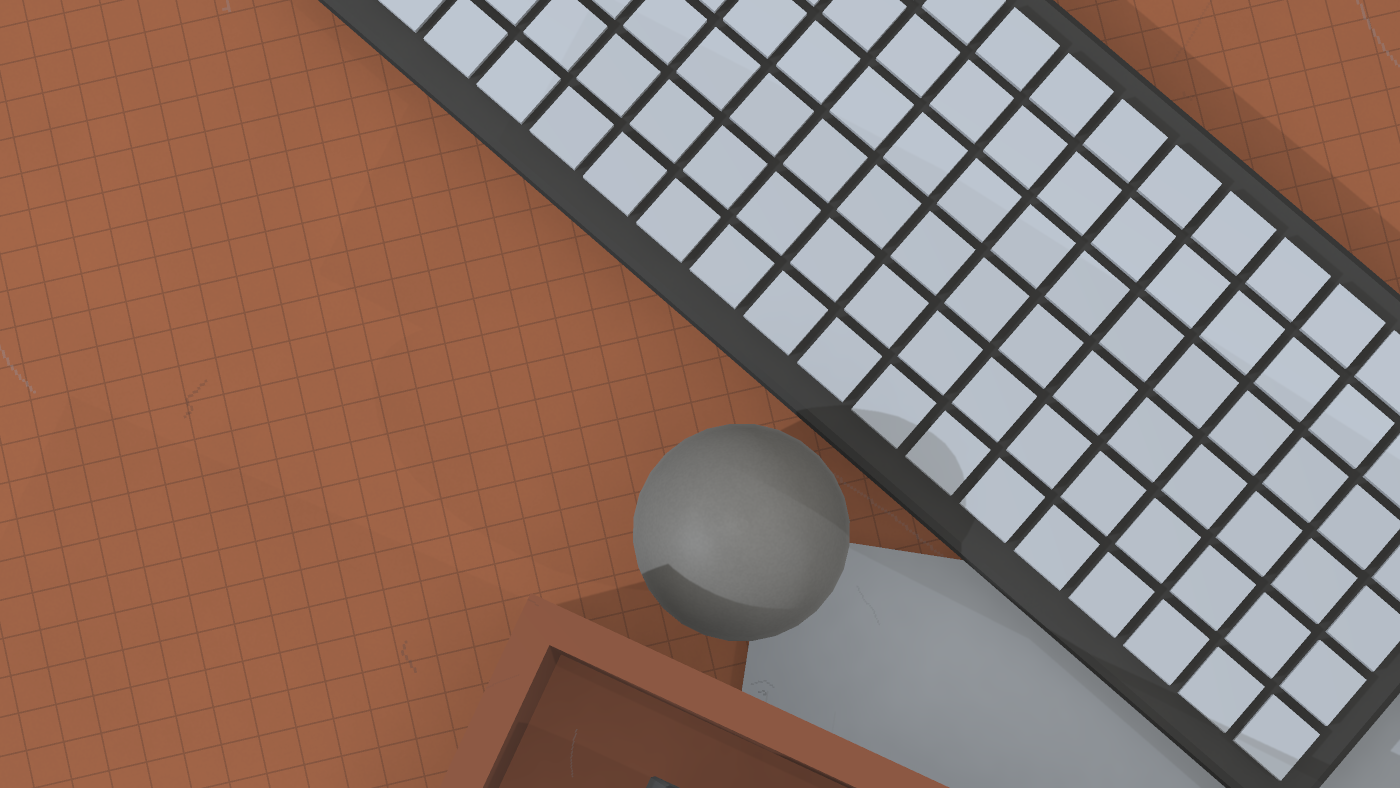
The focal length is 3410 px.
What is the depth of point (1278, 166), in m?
0.931
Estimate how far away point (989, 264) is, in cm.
90.9
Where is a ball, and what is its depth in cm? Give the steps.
Location: (741, 532)
Endpoints: (633, 532), (849, 532)
Size in the image = 849 - 633 = 216 px
Real size ≈ 5.6 cm
Depth = focal length * real size / size in the image = 3410 * 5.6 / 216 = 88.4 cm
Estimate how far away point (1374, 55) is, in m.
0.934
